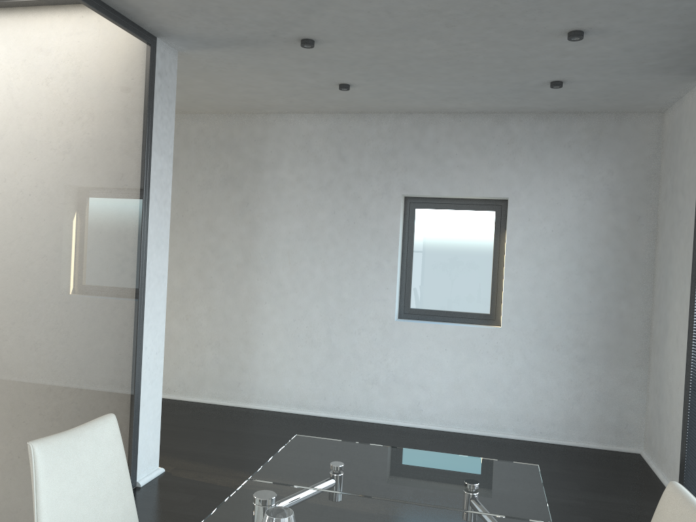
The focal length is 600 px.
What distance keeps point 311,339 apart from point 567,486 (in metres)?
2.41

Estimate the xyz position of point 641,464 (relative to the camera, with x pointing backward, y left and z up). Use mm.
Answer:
(-4521, -2200, -1527)

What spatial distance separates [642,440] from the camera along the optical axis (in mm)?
4800

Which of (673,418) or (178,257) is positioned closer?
(673,418)

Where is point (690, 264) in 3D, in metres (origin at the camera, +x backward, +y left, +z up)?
(-3.91, -2.23, -0.02)

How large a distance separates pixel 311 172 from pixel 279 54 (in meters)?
1.70

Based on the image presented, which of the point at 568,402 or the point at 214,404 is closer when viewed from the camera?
the point at 568,402

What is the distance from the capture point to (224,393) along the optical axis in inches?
221

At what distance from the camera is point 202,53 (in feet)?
12.6

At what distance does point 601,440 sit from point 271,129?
387 cm

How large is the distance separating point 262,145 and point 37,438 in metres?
3.36

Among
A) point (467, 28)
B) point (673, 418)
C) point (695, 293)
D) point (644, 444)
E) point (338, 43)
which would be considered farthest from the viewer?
point (644, 444)

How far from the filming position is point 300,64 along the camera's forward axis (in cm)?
399

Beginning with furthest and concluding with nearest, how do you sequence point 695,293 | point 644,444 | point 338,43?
point 644,444
point 695,293
point 338,43

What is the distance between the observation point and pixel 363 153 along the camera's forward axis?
5.30m

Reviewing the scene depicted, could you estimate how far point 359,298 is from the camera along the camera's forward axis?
5.32 m

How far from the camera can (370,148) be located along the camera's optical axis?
17.3ft

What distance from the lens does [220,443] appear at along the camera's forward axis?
4.51 m

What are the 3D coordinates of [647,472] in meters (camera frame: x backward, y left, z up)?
(-4.36, -2.17, -1.53)

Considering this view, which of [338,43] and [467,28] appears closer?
[467,28]

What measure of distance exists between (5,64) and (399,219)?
3.34 meters

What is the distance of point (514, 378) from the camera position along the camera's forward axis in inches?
198

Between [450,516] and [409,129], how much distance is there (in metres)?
3.95
